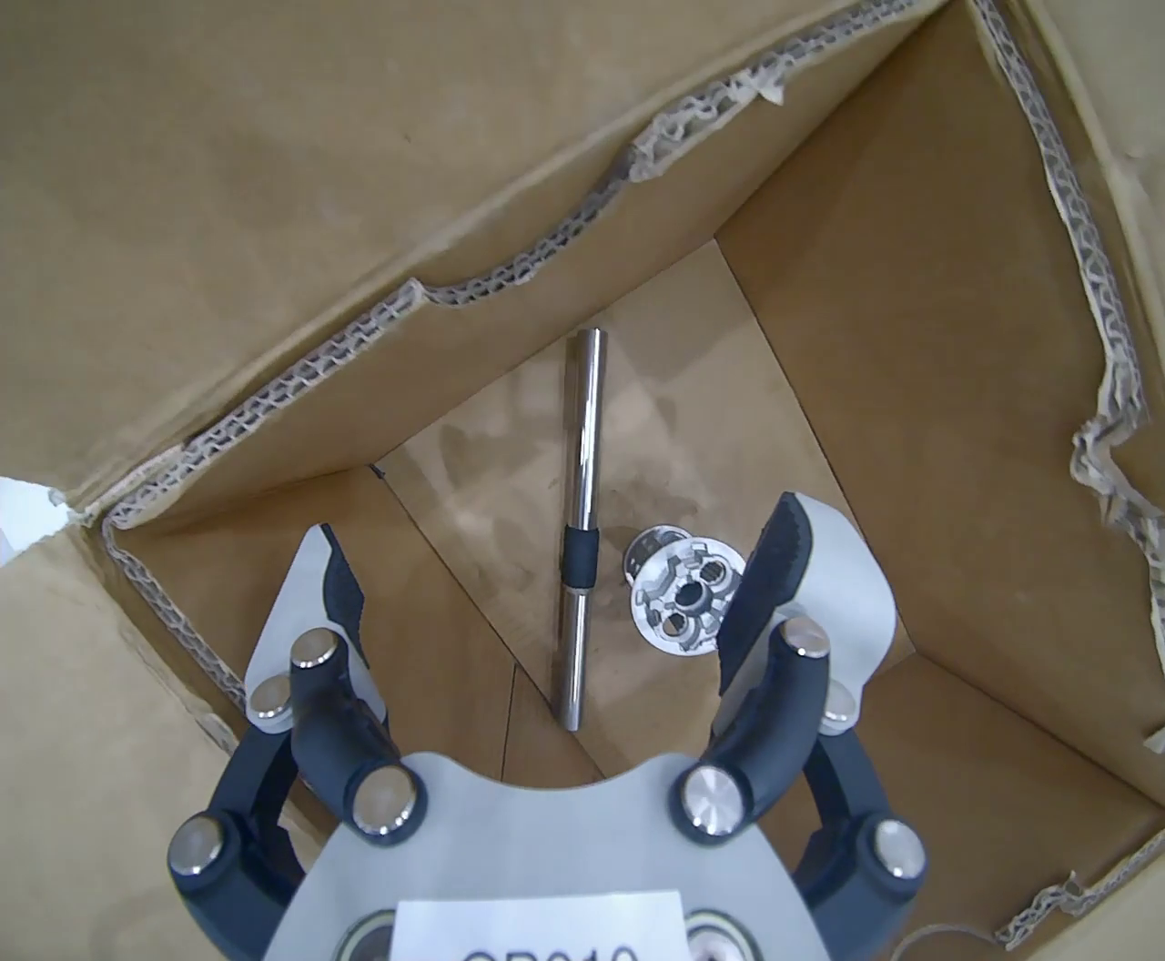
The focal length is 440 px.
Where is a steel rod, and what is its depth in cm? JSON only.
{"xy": [583, 473], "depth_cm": 26.0}
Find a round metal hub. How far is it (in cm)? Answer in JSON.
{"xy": [677, 605], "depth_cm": 24.2}
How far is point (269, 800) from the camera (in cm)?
7.6
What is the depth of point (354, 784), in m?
0.064
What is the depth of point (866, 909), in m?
0.063
